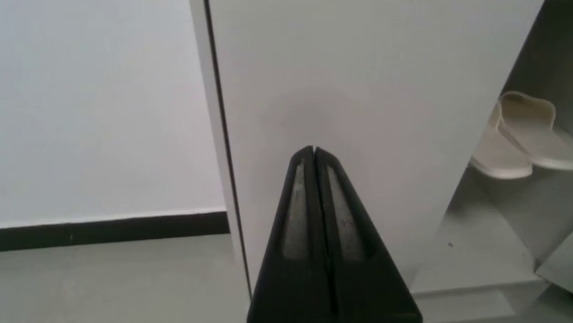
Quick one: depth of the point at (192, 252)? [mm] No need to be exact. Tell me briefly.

Approximately 854 millimetres.

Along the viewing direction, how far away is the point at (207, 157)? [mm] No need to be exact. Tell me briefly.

749 millimetres or so.

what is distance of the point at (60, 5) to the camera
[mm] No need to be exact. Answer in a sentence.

It's 539 millimetres away.

